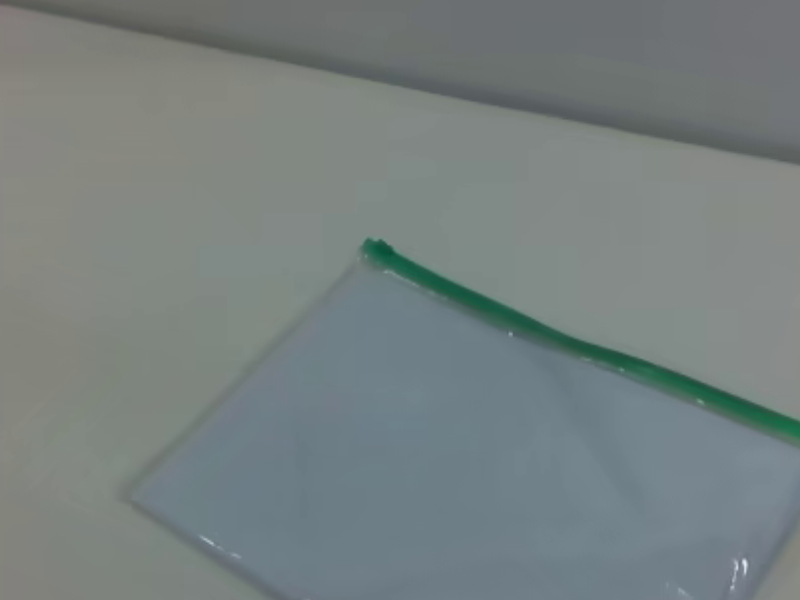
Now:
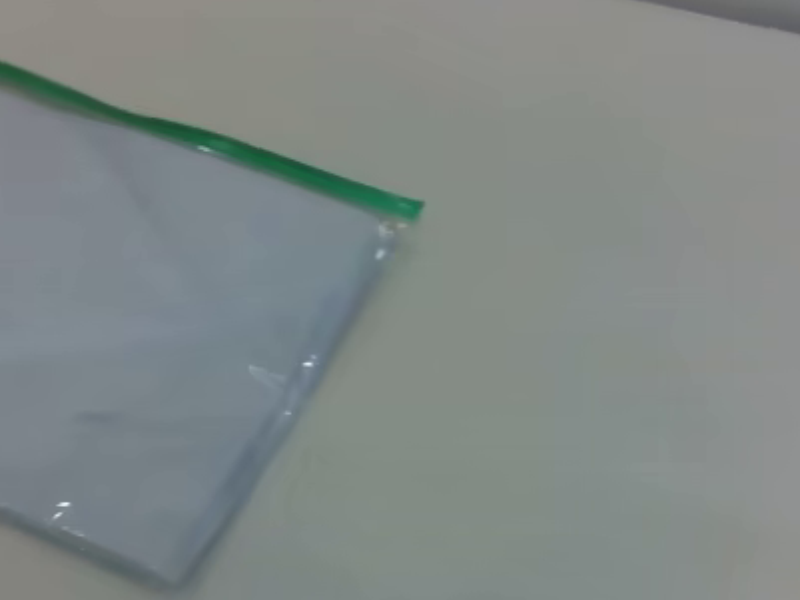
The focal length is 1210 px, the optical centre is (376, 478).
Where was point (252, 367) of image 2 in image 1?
[678, 593]
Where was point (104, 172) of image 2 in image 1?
[553, 396]
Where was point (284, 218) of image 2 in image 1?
[716, 448]
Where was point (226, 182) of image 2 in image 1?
[663, 410]
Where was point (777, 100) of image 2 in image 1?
out of view
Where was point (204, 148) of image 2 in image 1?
[644, 377]
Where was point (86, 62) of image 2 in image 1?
[543, 293]
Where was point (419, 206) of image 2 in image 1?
out of view
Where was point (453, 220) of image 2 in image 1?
out of view
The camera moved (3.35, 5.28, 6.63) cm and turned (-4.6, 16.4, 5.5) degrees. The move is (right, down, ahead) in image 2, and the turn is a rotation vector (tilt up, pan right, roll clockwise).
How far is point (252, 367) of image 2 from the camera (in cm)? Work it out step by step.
Same point in image 1: (678, 593)
Lens distortion: small
With the camera's turn undone = (678, 593) rotated by (4.6, -16.4, -5.5) degrees = (330, 481)
Shift in y = 481 − 367 = 114 px
Pixels from centre = 481 − 478 = 3 px
Depth = (focal length × move down − pixels from centre × move ahead) / shift = (1210 × 5.28 − 3 × 6.63) / 114 = (6388.8 − 19.89) / 114 = 6368.91 / 114 = 55.9 cm
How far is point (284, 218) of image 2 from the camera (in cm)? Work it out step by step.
Same point in image 1: (716, 448)
Lens distortion: small
With the camera's turn undone = (716, 448) rotated by (4.6, -16.4, -5.5) degrees = (353, 338)
Shift in y = 338 − 218 = 120 px
Pixels from centre = 338 − 478 = -140 px
Depth = (focal length × move down − pixels from centre × move ahead) / shift = (1210 × 5.28 − (-140) × 6.63) / 120 = (6388.8 − (-928.2)) / 120 = 7317 / 120 = 61.0 cm
